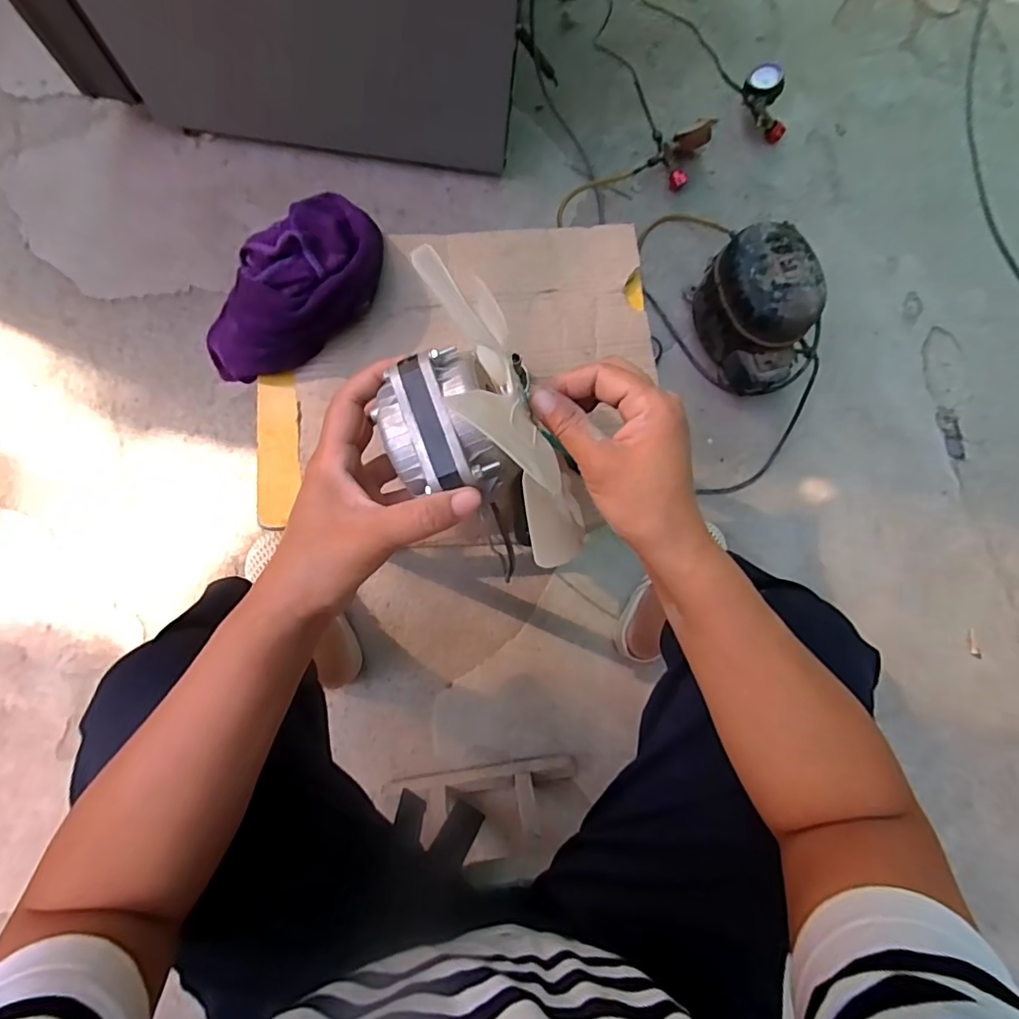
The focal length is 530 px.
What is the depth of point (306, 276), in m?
0.391
